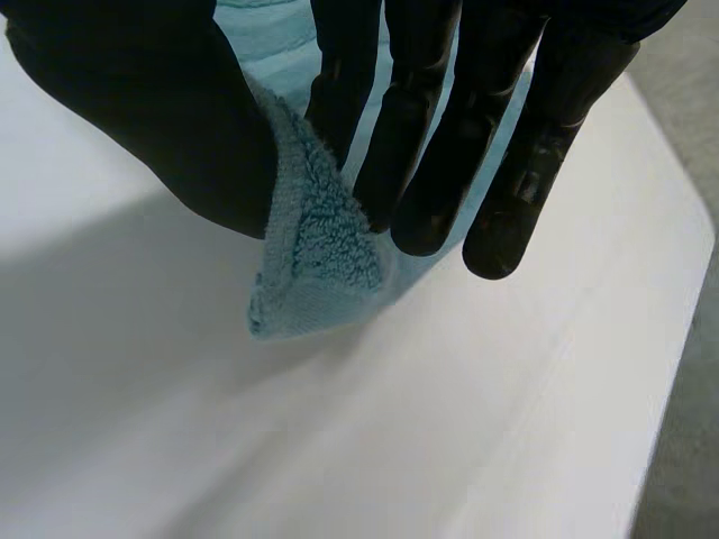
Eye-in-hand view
Report the depth value at pixel <665, 444>. Roughly is fine.

about 0.80 meters

How far back from the lens is pixel <674, 164>? Roughly is fine.

about 0.58 meters

dist pixel <664, 401> to pixel <546, 224>? Roughly is fine.

about 0.19 meters

Tell me how far into the scene pixel <669, 129> sits, measured from the camera. Roughly is fine.

about 0.58 meters

Checking: how far is pixel <664, 401> from my camera right now? Roughly is fine.

about 0.38 meters

